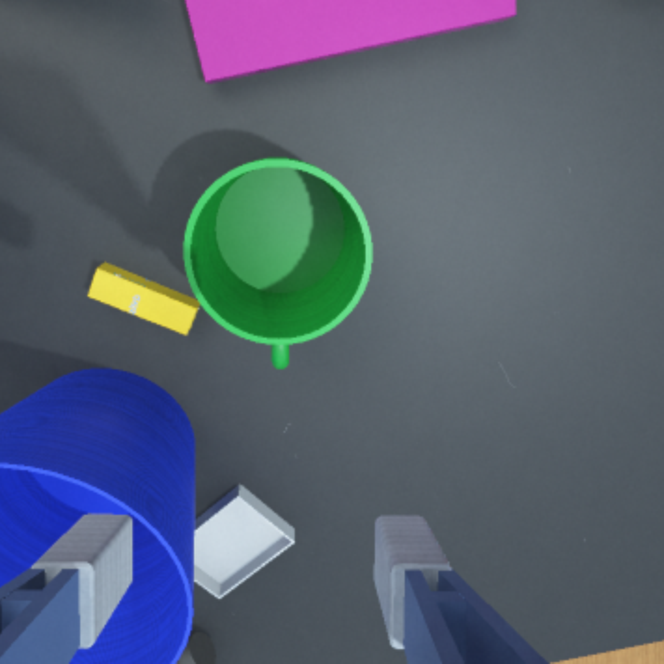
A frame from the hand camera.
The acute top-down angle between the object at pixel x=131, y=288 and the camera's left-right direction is 26°.
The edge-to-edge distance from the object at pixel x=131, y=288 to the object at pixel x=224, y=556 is 134 millimetres.
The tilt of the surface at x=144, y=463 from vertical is 9°.
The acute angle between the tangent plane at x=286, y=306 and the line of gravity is 3°.
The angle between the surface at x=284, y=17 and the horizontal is 0°.
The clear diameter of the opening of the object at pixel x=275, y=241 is 87 millimetres.
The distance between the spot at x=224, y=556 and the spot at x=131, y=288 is 240 millimetres.
